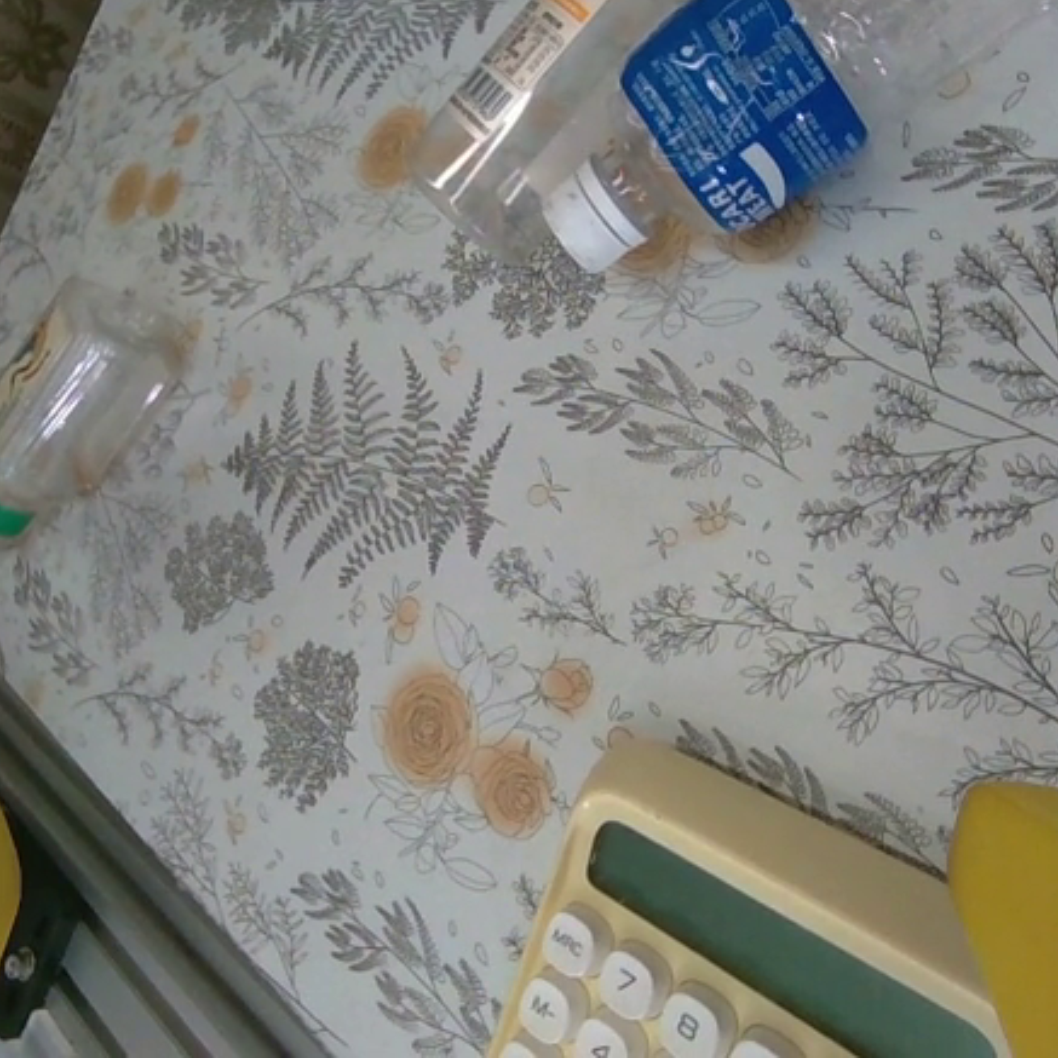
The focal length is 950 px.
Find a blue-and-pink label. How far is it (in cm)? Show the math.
Position in the image: (732, 88)
Edges: (680, 9), (802, 192)
Size in pixels = √((802 − 680)² + (192 − 9)²) = 220 px
Real size ≈ 6.1 cm
Distance from the camera = focal length × real size ÷ size in pixels = 950 × 6.1 ÷ 220 = 26.3 cm
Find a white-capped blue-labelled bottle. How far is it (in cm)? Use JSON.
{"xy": [807, 47], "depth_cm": 24.7}
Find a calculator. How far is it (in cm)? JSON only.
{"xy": [710, 926], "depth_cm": 23.7}
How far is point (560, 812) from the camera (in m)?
0.293
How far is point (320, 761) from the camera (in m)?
0.356
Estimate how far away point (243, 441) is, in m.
0.432
